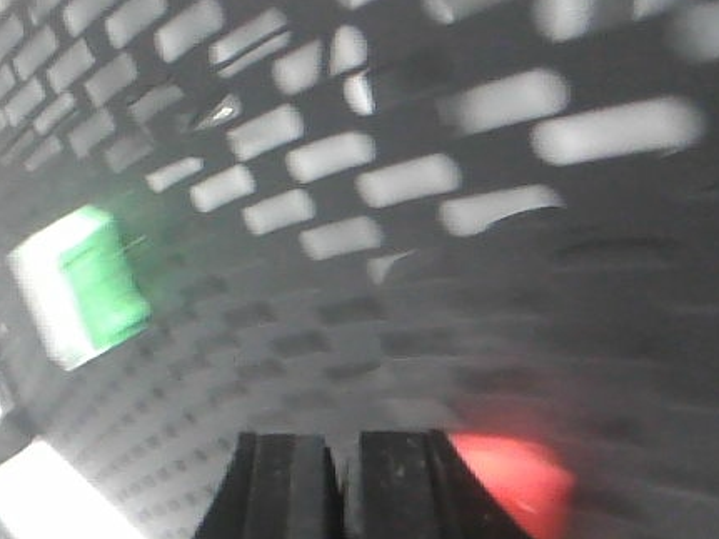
Query: Find out if point (x=636, y=24) is farther than 5.4 centimetres from the camera
Return a boolean.
Result: True
Query: does point (x=327, y=534) sit further than 20 centimetres away from the lens
Return a boolean.
Result: False
Query: Is the separation between point (x=242, y=149) and the camera under 10 centimetres? Return a boolean.
Result: False
Query: which of point (x=55, y=202) and point (x=354, y=347) does the camera see from farther away
Result: Point (x=55, y=202).
Query: I want to know how far point (x=327, y=534) is from point (x=524, y=491).
Result: 6.2 centimetres.
Query: Checking: how far is point (x=524, y=491) from my camera right now?
Result: 14.0 centimetres.
Query: Please report the distance between the lens and point (x=399, y=224).
Result: 14.8 centimetres.
Query: How far is point (x=636, y=24) to point (x=354, y=347)?
Result: 9.2 centimetres.
